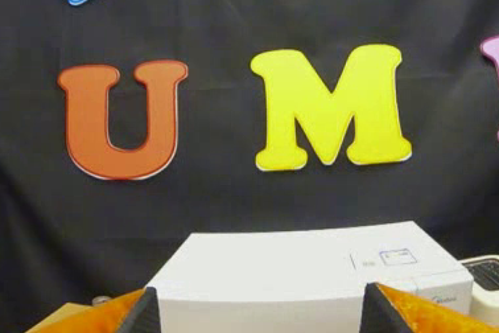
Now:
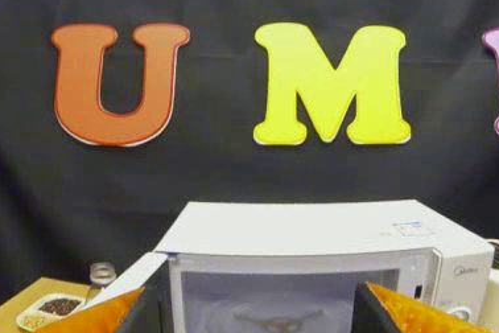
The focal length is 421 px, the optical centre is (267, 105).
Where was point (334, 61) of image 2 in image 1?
[330, 84]
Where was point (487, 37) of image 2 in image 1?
[486, 46]
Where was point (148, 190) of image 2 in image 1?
[161, 220]
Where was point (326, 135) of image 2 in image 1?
[327, 158]
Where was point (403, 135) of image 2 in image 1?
[404, 152]
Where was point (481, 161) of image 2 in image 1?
[487, 173]
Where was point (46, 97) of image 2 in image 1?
[58, 137]
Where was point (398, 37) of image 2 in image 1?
[393, 54]
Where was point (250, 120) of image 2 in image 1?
[252, 148]
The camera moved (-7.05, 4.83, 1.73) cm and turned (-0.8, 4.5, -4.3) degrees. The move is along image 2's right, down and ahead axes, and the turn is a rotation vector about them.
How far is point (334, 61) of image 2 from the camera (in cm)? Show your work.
In image 1: (330, 84)
Lens distortion: too large to triangulate
Depth by eye ≈ 86.9 cm
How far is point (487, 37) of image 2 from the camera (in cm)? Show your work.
In image 1: (486, 46)
Lens distortion: too large to triangulate
Depth by eye ≈ 86.6 cm
